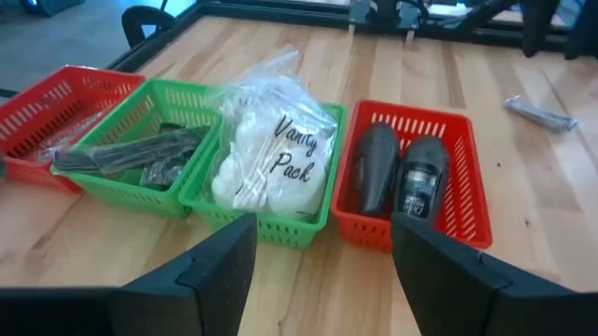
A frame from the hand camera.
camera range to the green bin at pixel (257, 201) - 21.4 centimeters
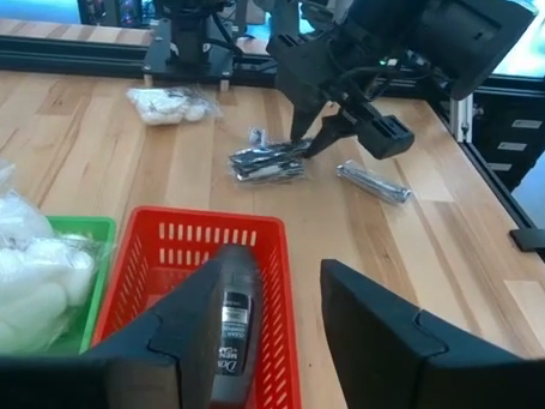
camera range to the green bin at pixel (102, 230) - 26.9 centimeters
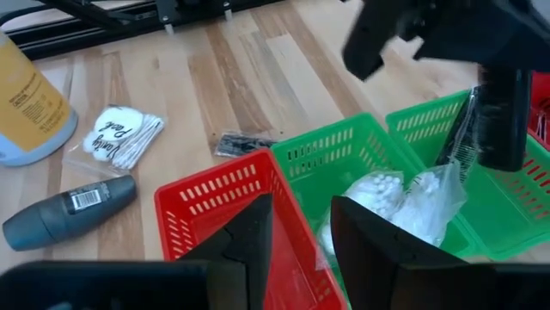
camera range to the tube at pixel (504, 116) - 18.7 centimeters
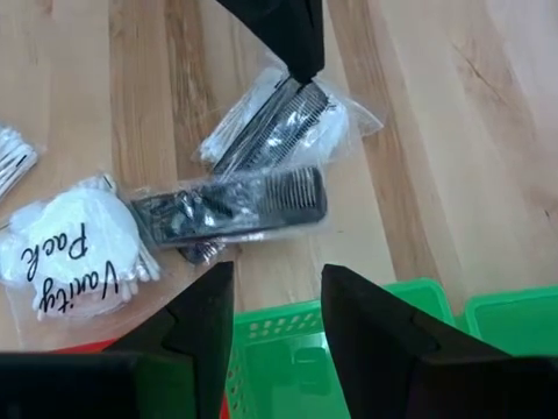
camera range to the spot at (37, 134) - 24.8 centimeters
